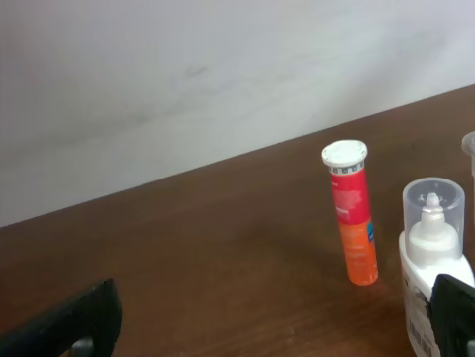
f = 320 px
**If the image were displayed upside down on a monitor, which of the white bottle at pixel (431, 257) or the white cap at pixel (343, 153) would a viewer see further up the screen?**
the white bottle

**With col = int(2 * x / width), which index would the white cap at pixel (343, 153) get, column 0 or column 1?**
column 1

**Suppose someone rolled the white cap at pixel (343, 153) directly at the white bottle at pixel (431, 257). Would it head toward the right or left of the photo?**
right

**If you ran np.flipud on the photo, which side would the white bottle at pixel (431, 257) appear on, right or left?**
right

